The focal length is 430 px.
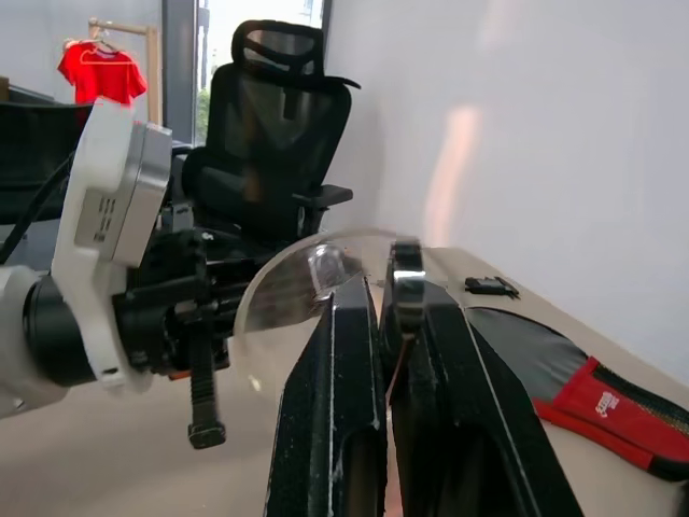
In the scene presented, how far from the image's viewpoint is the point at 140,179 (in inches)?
5.79

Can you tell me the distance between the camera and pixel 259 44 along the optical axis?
1.173 meters

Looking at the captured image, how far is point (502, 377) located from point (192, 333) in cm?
16.5

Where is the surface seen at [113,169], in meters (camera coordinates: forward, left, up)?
(0.142, 0.076, 0.030)

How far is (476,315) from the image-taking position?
0.582 metres

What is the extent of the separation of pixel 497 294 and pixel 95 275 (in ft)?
2.097

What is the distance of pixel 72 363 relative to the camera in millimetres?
189

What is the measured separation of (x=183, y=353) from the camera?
19.9 centimetres

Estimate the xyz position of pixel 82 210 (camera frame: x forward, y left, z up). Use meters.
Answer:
(0.144, 0.088, 0.016)

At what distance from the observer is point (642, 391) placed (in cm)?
47.3

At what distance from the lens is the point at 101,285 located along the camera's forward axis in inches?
6.44

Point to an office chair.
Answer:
(281, 130)

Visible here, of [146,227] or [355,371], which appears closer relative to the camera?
[355,371]

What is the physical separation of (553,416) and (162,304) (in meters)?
0.408

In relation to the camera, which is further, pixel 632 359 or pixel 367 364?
pixel 632 359

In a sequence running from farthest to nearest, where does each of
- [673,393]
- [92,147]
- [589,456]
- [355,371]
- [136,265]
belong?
[673,393], [589,456], [136,265], [92,147], [355,371]

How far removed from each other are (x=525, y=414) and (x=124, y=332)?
0.553 feet

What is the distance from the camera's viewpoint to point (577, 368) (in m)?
0.493

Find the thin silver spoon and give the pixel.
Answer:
(405, 283)
